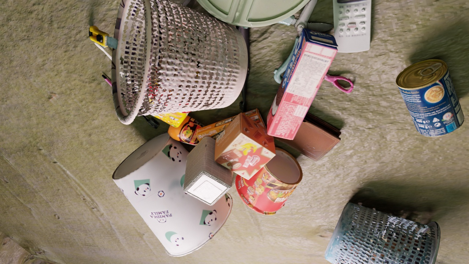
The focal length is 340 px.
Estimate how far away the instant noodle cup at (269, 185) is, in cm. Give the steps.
Edge pixels: (244, 202), (298, 163)
Actual size ≈ 15.8 cm
Size in pixels = sqrt((298 - 244)^2 + (202 - 163)^2) = 67 px
Distance = focal length * actual size / size in pixels = 340 * 15.8 / 67 = 80.2 cm
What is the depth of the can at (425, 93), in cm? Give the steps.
Edge pixels: (417, 62), (442, 135)
Actual size ≈ 12.9 cm
Size in pixels = sqrt((442 - 417)^2 + (135 - 62)^2) = 77 px
Distance = focal length * actual size / size in pixels = 340 * 12.9 / 77 = 57.0 cm
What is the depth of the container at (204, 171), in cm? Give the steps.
Edge pixels: (208, 136), (208, 204)
Actual size ≈ 15.0 cm
Size in pixels = 204 - 136 = 68 px
Distance = focal length * actual size / size in pixels = 340 * 15.0 / 68 = 75.0 cm
